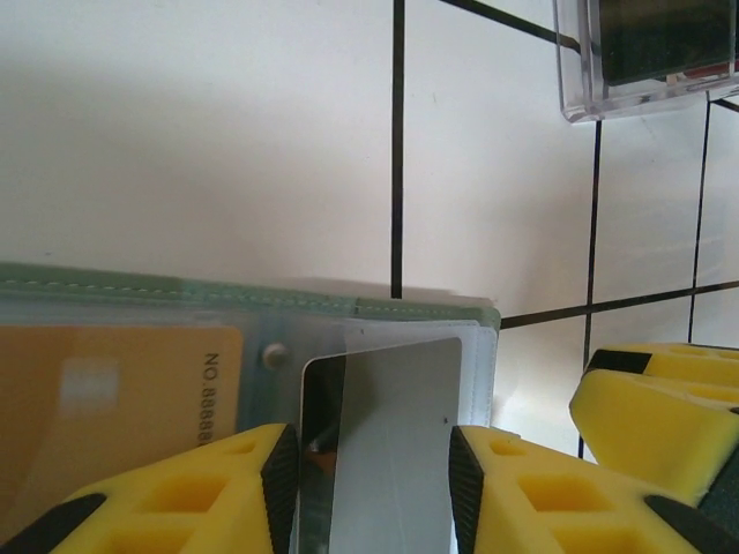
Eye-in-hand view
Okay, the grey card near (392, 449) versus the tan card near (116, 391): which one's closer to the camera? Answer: the tan card
